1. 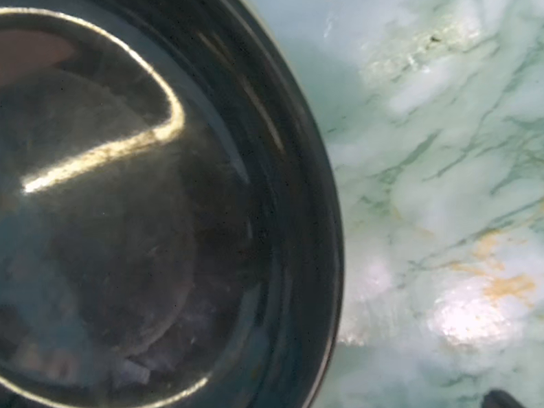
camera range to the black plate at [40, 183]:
11.2 centimeters
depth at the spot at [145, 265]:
11.6 centimeters
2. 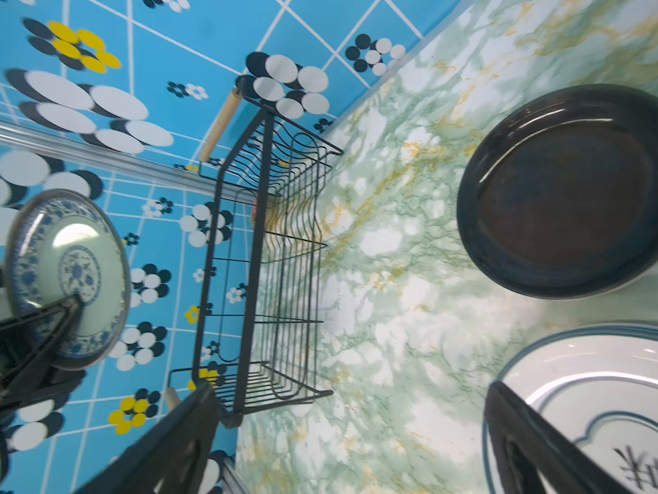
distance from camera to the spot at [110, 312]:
27.0 centimeters
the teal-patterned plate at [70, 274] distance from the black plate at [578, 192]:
44.7 centimeters
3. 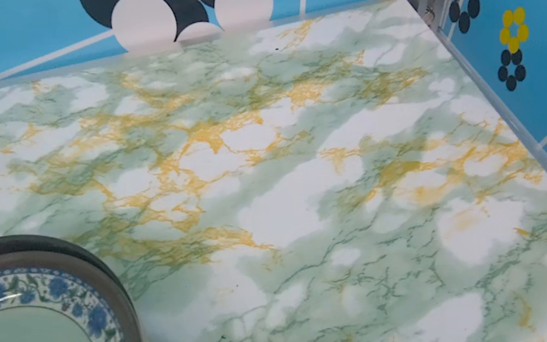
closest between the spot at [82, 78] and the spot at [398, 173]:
The spot at [398, 173]
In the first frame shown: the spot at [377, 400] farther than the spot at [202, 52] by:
6.6 centimeters
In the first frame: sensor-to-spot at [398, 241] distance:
13.5 centimeters
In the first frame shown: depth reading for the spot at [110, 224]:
11.4 centimeters
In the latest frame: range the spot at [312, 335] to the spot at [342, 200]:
8.7 centimeters
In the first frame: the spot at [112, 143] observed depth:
10.6 centimeters
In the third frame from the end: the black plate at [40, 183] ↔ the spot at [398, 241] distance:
9.7 centimeters
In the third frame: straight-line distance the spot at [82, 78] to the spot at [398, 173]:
26.1 centimeters
